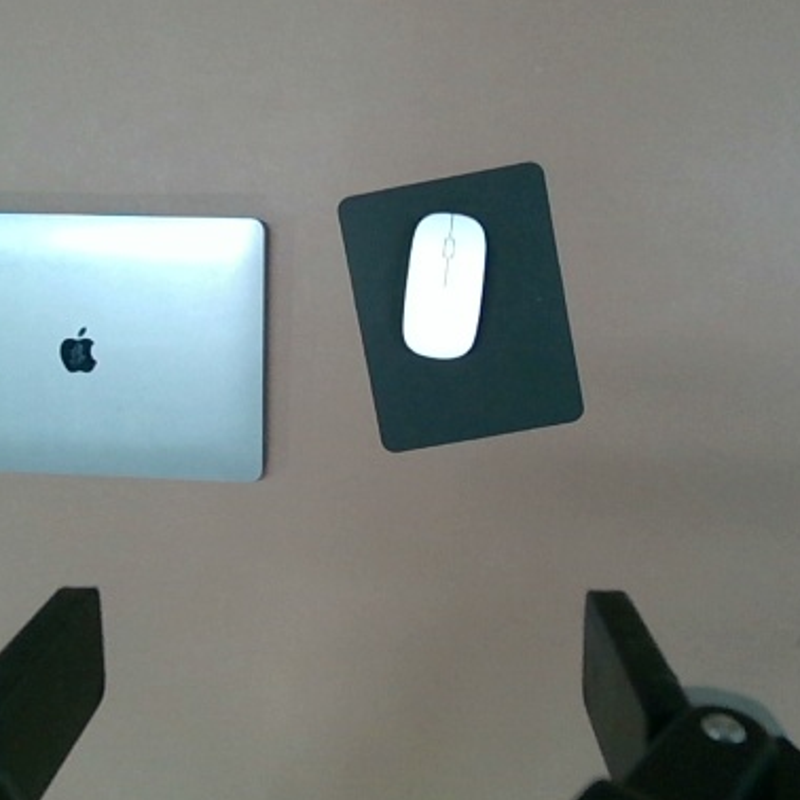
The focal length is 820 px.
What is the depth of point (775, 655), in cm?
66.7
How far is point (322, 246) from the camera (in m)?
0.651
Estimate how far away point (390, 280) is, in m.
0.651
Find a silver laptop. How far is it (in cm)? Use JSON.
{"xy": [75, 343], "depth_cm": 65.8}
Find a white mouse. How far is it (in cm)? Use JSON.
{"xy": [441, 312], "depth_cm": 62.9}
